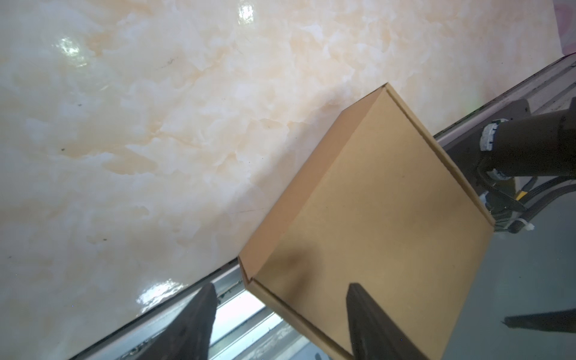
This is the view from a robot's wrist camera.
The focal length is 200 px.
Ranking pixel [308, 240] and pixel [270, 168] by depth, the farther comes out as pixel [270, 168].
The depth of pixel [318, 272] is 11.7cm.
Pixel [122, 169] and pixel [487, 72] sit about 41.9cm from each other.
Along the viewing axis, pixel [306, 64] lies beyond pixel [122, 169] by 4.5cm.
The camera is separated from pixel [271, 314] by 16.7cm.
